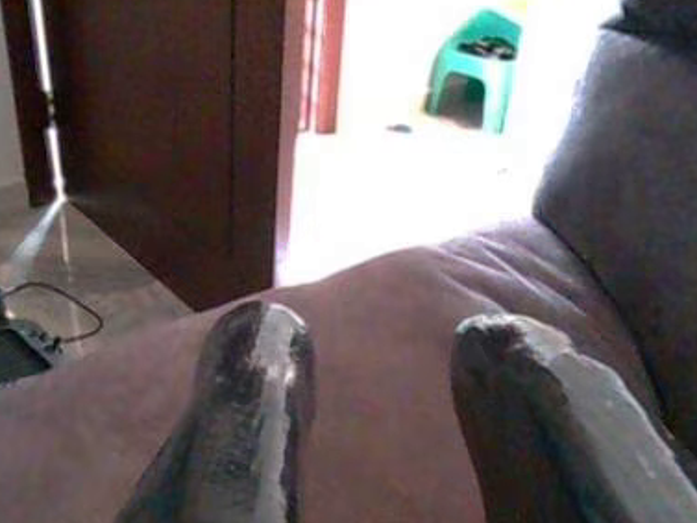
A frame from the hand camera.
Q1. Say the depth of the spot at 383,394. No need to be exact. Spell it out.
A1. Forty-six centimetres

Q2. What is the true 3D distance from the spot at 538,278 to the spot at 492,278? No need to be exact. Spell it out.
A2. Four centimetres

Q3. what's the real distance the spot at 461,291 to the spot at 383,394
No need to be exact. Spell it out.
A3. Fifteen centimetres

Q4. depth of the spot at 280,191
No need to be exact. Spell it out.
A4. One hundred sixteen centimetres

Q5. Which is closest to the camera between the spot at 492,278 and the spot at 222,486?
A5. The spot at 222,486

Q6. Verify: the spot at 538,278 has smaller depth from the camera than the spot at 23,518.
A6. No

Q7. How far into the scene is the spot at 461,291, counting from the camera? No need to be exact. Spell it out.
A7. Fifty-eight centimetres

